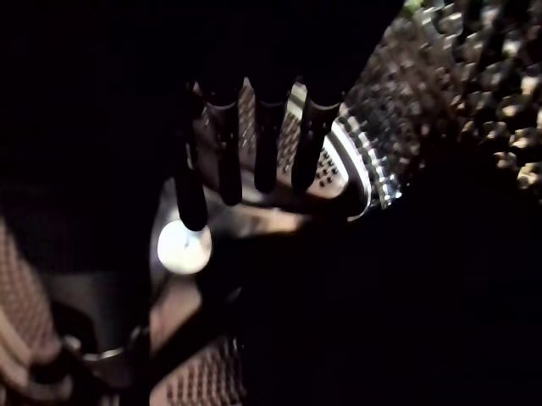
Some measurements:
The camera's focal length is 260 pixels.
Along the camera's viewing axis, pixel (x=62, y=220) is 9 cm out.
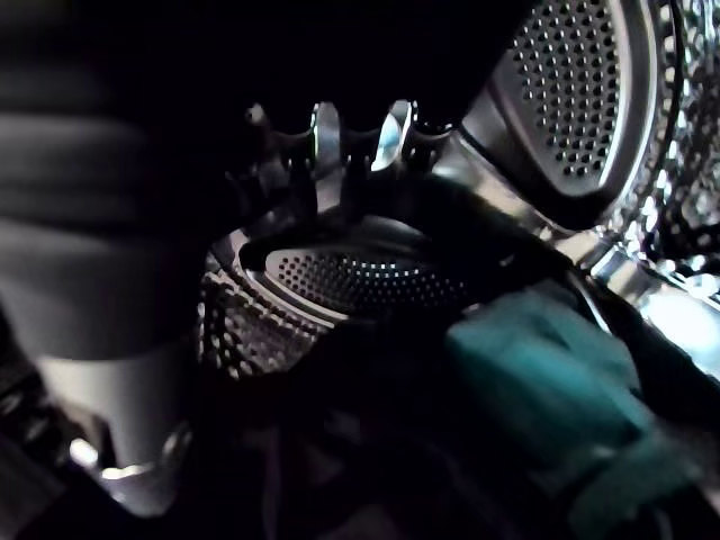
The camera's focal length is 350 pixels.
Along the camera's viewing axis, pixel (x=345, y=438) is 12 cm out.
